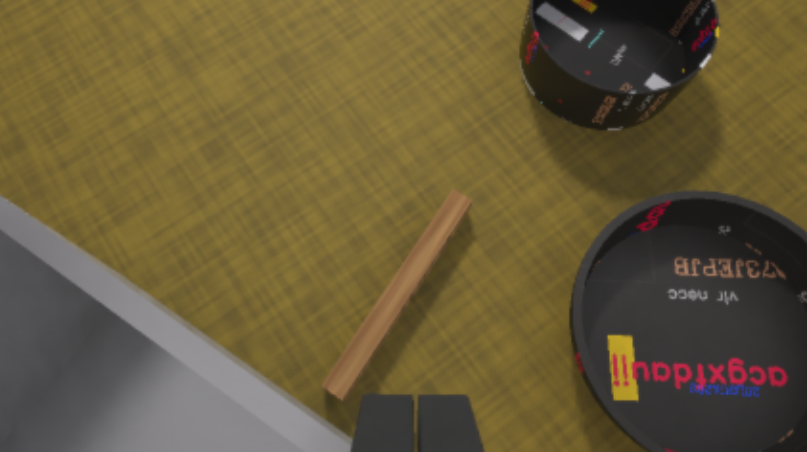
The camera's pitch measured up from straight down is 18°.
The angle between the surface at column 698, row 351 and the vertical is 90°.
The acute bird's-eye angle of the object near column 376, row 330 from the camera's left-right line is 57°.
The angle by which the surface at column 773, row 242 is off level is 77°.
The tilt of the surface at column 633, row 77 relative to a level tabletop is 0°.
